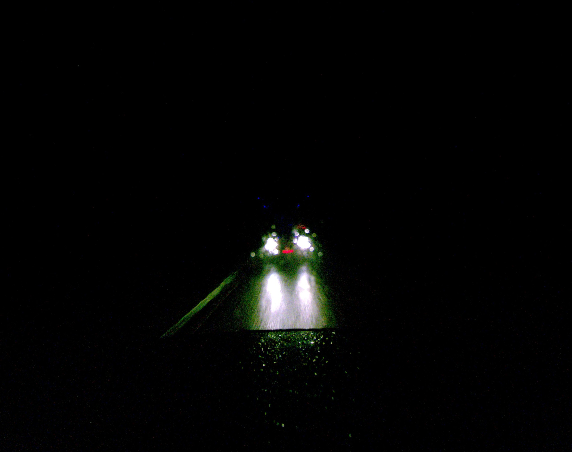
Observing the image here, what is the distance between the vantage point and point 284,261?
9.84 meters

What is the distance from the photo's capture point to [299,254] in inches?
390

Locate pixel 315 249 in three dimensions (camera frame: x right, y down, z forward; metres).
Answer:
(2.02, 1.52, 14.08)

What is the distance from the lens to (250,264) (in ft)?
30.6

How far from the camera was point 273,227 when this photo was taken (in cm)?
7898

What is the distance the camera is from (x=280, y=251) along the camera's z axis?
930 cm

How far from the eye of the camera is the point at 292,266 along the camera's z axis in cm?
872

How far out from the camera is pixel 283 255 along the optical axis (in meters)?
9.15

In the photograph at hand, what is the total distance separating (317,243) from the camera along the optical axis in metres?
19.4

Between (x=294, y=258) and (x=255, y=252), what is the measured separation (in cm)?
432

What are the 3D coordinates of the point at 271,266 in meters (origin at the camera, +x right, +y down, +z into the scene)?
(-0.71, 1.69, 8.93)

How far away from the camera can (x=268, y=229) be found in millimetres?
65698

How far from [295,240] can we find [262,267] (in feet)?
8.62

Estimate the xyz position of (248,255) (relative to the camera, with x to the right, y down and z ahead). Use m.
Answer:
(-2.29, 1.62, 11.84)
